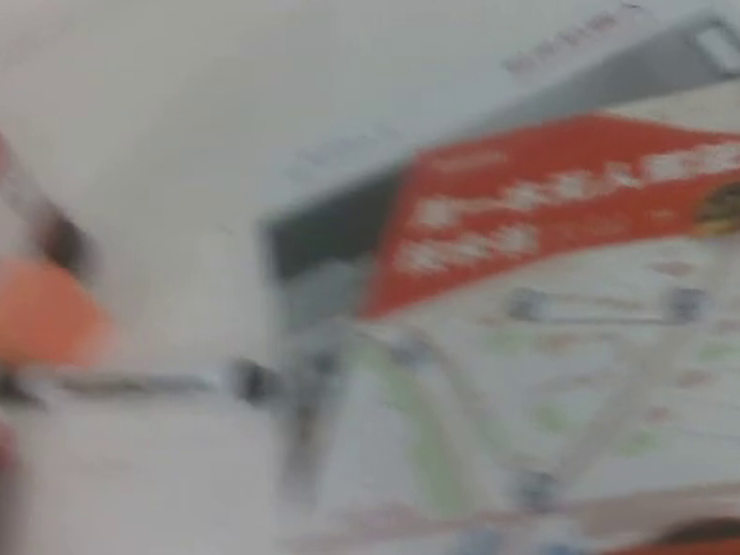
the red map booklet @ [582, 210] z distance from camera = 38.8 cm
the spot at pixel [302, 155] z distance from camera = 53.9 cm
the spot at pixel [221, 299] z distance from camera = 48.1 cm
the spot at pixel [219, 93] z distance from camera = 63.5 cm
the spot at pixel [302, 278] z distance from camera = 46.2 cm
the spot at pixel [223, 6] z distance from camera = 73.4 cm
